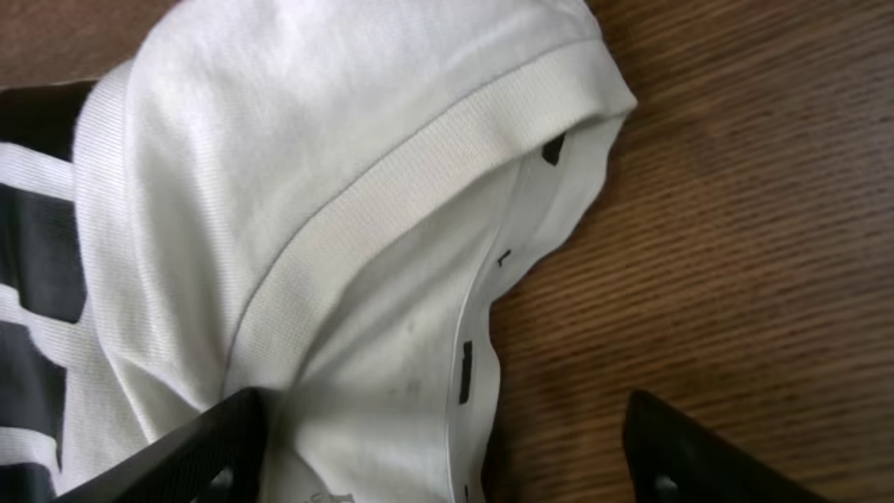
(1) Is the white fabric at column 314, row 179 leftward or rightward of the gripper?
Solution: left
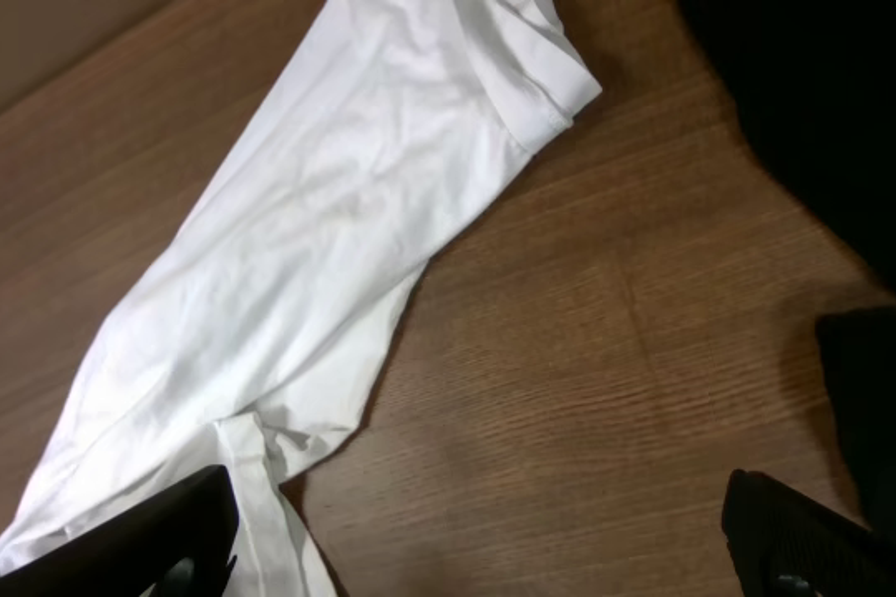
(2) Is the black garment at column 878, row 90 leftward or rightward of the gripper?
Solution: right
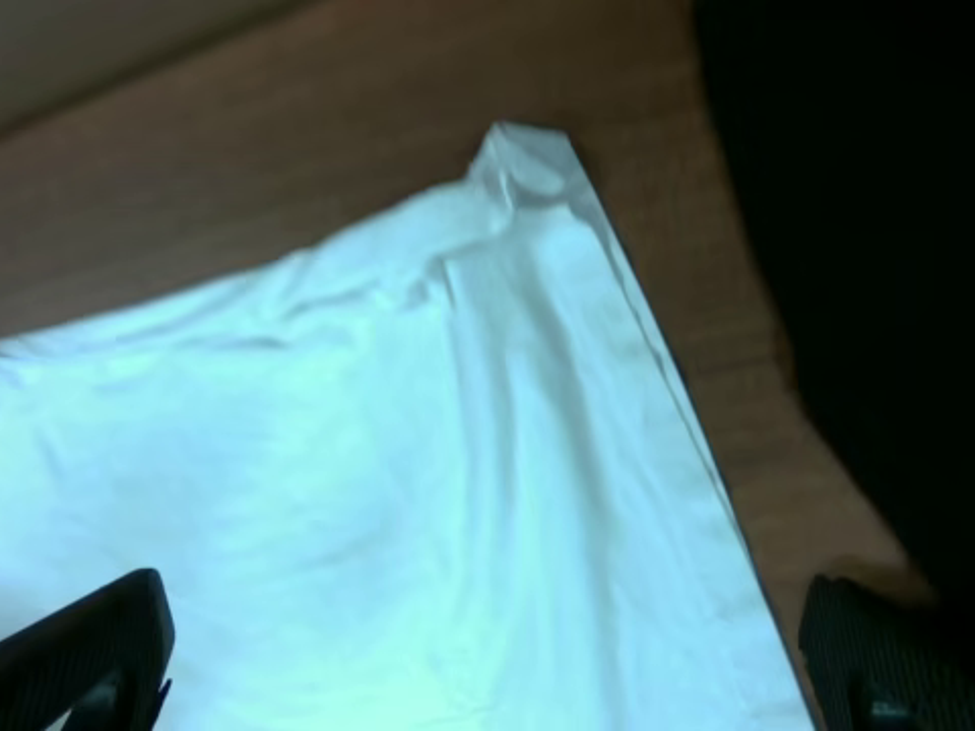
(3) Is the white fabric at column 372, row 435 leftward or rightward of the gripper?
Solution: left
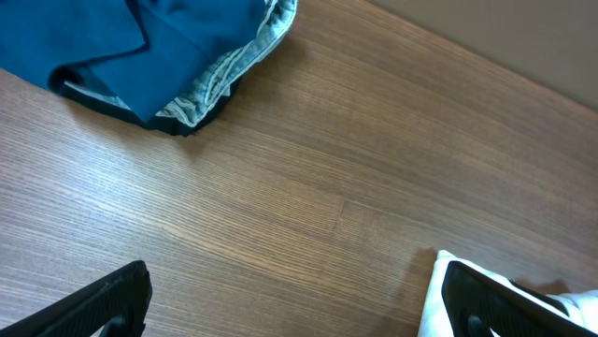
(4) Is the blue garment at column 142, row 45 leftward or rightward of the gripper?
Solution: left
